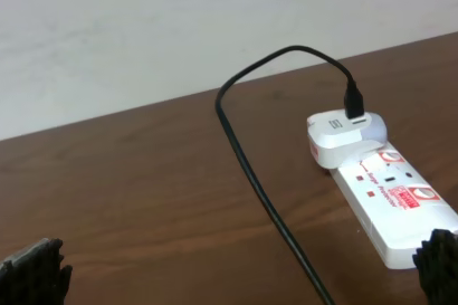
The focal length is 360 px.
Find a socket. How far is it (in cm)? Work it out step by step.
Position in the image: (387, 190)
Opposite edges: (362, 224), (429, 185)
Span in pixels = √((429 - 362)² + (224 - 185)²) = 78 px
Physical span ≈ 6.6 cm
Distance from the camera = focal length · physical span / span in pixels = 360 · 6.6 / 78 = 30.5 cm
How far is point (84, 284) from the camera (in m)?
0.32
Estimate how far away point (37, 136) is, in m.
0.61
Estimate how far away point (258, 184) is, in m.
0.38
